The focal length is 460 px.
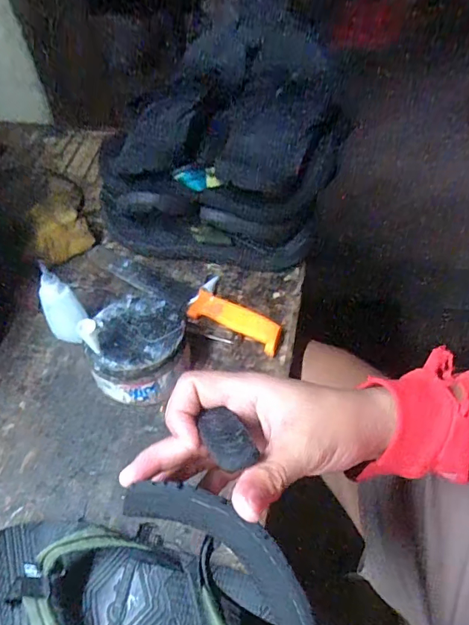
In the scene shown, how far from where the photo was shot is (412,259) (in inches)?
21.69

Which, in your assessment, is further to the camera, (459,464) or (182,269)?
(182,269)

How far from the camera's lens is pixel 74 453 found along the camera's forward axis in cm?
43.3

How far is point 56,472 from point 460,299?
1.593 ft

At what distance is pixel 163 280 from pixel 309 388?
35.6 centimetres

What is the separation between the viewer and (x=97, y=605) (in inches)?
12.03

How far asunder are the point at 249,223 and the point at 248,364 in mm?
161

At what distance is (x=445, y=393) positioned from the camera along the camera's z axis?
0.29 m

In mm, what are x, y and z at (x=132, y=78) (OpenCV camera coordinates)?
(-116, -242, 608)

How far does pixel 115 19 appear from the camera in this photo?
0.56 metres

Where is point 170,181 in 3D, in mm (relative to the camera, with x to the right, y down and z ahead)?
(-69, -125, 550)

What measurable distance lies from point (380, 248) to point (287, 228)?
0.11m

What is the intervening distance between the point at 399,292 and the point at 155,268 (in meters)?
0.30

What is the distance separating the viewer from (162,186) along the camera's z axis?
0.55 m

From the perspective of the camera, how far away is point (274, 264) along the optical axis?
0.59 meters

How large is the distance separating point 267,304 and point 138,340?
0.17m

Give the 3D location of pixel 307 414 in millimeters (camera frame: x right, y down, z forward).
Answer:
(41, 61, 255)

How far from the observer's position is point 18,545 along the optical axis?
13.42 inches

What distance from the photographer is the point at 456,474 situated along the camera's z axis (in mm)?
323
